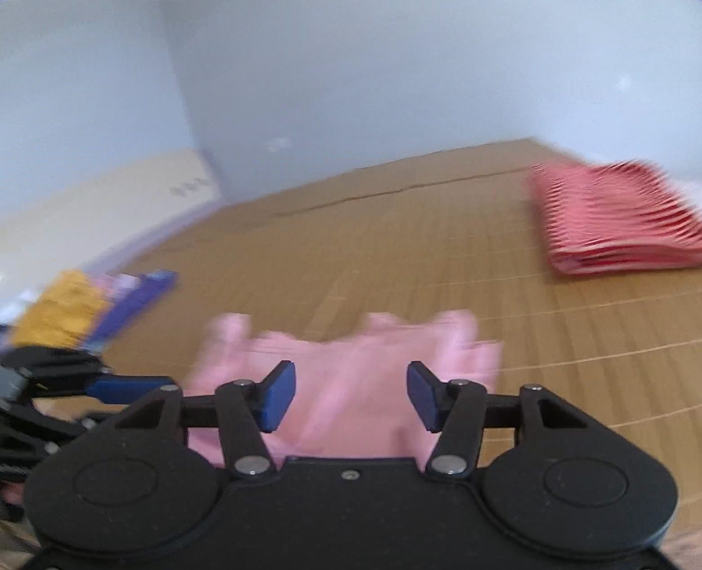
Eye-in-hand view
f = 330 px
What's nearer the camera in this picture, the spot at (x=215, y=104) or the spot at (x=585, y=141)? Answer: The spot at (x=585, y=141).
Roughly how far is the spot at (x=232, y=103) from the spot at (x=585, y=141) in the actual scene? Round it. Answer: 2.1 meters.
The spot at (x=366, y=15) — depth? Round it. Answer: 1.4 meters.
